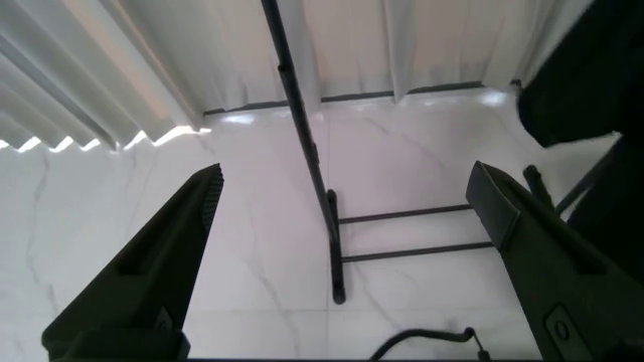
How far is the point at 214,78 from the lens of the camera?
56.70 inches

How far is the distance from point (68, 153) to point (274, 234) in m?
1.198

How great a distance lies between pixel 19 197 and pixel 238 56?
1221 millimetres

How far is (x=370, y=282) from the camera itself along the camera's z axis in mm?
1058

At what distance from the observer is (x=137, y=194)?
1395mm

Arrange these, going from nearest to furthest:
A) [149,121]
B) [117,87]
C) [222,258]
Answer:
[222,258]
[117,87]
[149,121]

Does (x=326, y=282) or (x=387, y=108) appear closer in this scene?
(x=326, y=282)

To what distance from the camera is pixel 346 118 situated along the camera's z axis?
57.36 inches

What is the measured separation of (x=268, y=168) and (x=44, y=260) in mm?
968

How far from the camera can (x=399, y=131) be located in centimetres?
137.6

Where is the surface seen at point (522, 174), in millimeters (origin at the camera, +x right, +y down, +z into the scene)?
(736, -33, 1178)

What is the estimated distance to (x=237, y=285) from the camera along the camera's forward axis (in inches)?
43.95

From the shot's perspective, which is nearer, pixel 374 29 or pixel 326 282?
pixel 326 282

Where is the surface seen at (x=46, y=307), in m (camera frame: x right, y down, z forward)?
(-1.011, 0.456, 1.176)

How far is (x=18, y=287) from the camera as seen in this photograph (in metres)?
1.237

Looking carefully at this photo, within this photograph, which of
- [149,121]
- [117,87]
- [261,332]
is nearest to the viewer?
[261,332]

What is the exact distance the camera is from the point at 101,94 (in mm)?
1364

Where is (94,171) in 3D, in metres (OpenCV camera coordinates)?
(-1.064, -0.056, 1.501)

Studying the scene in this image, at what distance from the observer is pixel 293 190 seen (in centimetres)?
129.2

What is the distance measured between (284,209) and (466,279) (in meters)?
0.673

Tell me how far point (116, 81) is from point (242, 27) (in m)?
0.573

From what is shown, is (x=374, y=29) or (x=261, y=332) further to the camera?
(x=374, y=29)

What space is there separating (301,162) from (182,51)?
2.187 ft
